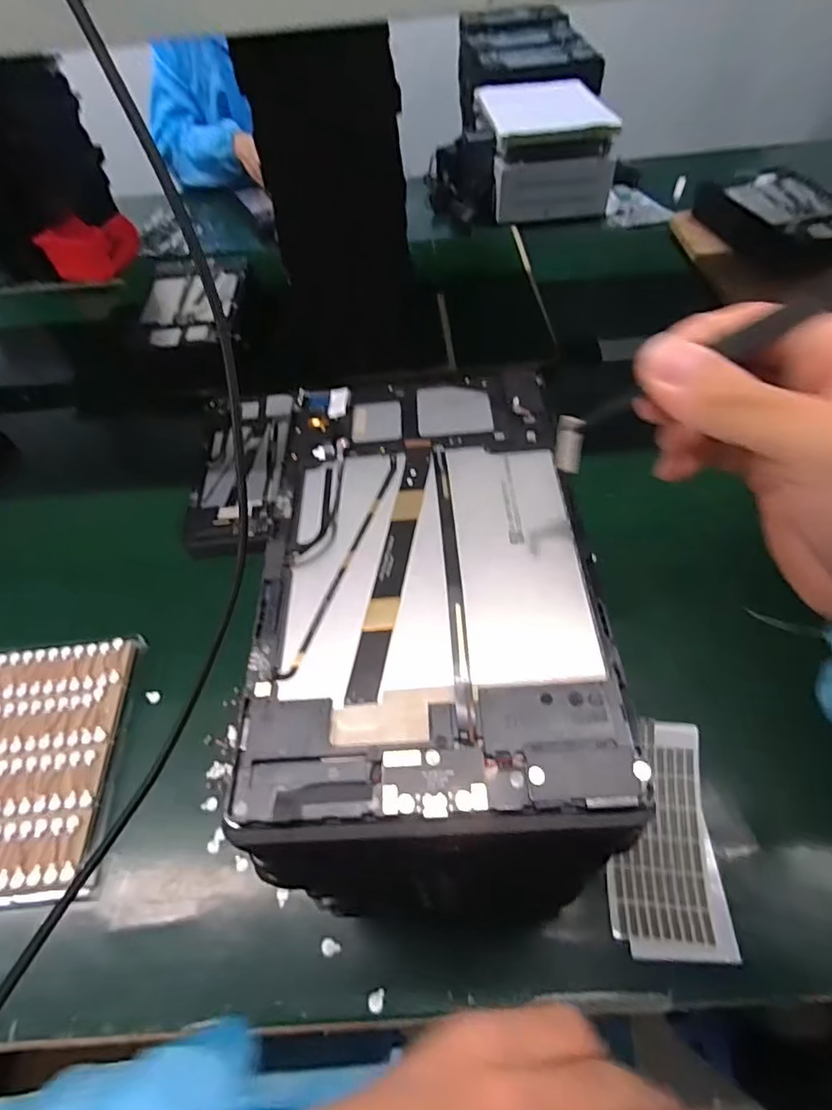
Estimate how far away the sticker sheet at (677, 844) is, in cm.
38.9
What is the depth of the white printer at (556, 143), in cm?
102.0
